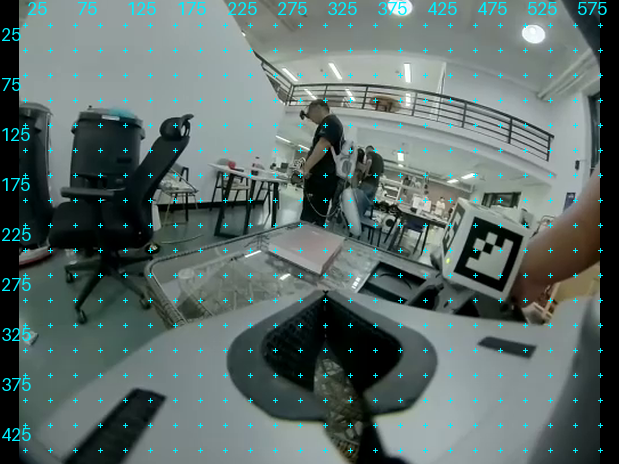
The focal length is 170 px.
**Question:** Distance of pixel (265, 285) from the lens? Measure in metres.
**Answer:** 0.34 meters

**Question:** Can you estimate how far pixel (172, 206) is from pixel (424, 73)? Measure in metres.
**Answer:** 7.56 meters

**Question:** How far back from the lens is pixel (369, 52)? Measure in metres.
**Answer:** 3.24 meters

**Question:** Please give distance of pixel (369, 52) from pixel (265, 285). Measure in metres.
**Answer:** 6.26 meters

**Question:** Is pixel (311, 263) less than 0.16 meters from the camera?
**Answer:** nope

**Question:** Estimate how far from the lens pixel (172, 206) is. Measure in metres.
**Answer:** 1.87 meters

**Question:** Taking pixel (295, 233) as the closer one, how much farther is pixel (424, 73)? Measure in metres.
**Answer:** 3.00 meters

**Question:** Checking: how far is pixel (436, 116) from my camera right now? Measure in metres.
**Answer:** 3.01 meters

